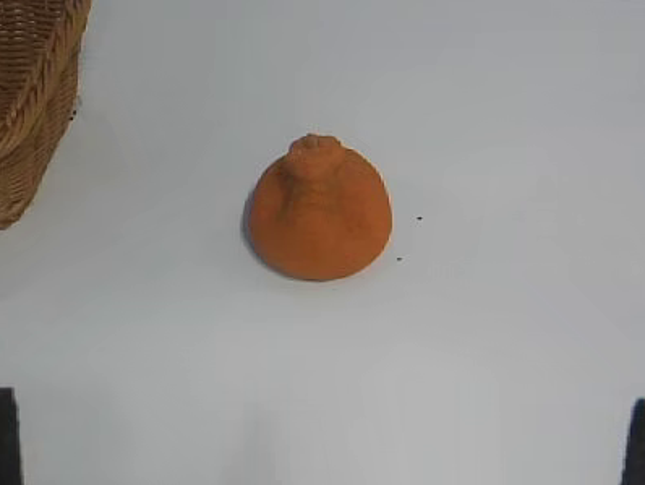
Can you estimate how far the spot at x=101, y=26 is from the orange at pixel x=320, y=211? Give it in mm. Roughly is fine. Just the number.
=> 305
Find out if the orange at pixel x=320, y=211 is farther than 220 mm from the camera
(Y/N)
=> Y
From where the camera stands, is the spot at x=436, y=450 or the spot at x=214, y=96 closer?
=> spot at x=436, y=450
How far into the scene is the spot at x=349, y=471, counting from the camera? Give it in mm. Roughly is fine. Just the number.
=> 382
What's the depth of the spot at x=349, y=93 in this frame? Give it in mm. Roughly is fine. Just the number.
=> 588
Quick one: the spot at x=120, y=179 nearer the lens than the spot at x=101, y=26? (Y/N)
=> Y
What depth would a depth sensor at the camera report for the spot at x=491, y=296? Give it in mm. Roughly is fine. Just the number.
=> 457
